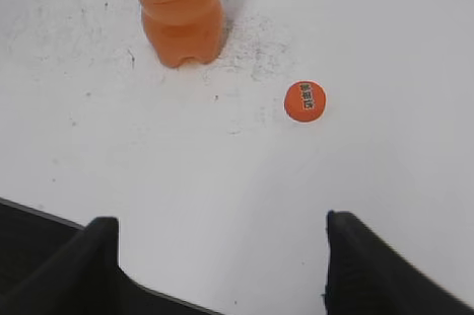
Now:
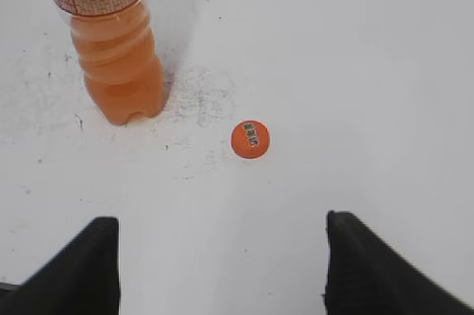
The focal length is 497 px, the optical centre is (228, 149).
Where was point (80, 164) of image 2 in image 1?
[127, 103]
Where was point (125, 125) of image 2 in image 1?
[177, 68]
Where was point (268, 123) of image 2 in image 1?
[326, 86]
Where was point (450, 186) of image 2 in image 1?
out of view
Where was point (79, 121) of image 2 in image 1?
[131, 57]
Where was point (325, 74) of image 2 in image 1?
[395, 41]
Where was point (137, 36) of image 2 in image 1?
out of view
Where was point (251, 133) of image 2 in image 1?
[307, 95]
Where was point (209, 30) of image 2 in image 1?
out of view
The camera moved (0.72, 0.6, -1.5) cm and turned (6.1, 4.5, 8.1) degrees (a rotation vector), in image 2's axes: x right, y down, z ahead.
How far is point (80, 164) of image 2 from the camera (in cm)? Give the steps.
In image 1: (127, 103)
Lens distortion: small
Corrected for the turn = (127, 103) rotated by (-6.1, -4.5, -8.1) degrees = (84, 173)
Parallax in y = 173 - 164 = 9 px, too small to triangulate
Depth by eye ≈ 37.1 cm
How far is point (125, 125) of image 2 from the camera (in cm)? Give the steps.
In image 1: (177, 68)
Lens distortion: small
Corrected for the turn = (177, 68) rotated by (-6.1, -4.5, -8.1) degrees = (131, 132)
Parallax in y = 132 - 125 = 7 px, too small to triangulate
Depth by eye ≈ 39.2 cm
